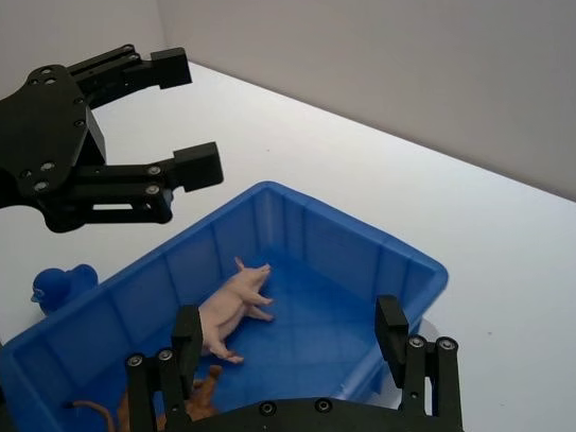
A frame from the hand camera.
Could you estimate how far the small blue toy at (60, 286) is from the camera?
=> approximately 13.1 in
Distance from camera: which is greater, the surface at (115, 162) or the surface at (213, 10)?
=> the surface at (213, 10)
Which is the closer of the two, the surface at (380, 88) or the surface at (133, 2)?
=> the surface at (380, 88)
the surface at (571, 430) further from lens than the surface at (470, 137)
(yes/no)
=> no
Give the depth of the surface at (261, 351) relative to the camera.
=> approximately 12.5 in
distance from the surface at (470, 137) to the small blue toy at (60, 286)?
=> approximately 18.2 in
